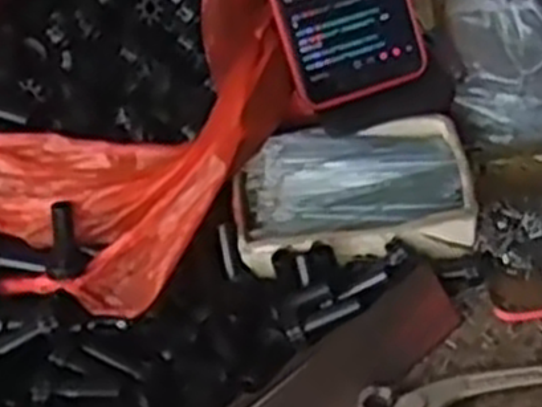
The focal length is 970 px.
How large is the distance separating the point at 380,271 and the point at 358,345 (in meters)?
0.038

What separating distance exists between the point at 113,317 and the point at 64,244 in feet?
0.141

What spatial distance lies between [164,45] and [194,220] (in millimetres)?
106

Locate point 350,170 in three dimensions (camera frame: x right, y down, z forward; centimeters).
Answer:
(4.5, -1.9, 54.9)

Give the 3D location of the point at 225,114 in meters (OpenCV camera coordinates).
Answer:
(-0.023, -0.046, 0.500)

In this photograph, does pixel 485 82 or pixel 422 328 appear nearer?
pixel 422 328

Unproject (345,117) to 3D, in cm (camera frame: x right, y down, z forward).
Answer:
(4.3, -5.0, 56.0)

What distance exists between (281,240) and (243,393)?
8.2 cm

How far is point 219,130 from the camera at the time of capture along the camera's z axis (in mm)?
496

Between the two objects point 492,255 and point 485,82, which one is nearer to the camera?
point 492,255

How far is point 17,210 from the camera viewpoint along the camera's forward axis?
1.642 ft

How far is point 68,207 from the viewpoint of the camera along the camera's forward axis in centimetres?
49.2

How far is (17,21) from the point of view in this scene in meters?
0.559

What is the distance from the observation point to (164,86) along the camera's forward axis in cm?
52.4

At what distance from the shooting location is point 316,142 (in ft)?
1.822

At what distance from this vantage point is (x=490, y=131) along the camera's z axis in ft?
1.887

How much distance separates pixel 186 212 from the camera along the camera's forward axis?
500 millimetres

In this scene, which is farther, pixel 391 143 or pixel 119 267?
pixel 391 143

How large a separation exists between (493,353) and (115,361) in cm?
18.5

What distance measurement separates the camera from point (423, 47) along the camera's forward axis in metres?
0.549

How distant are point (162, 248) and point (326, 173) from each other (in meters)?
0.103
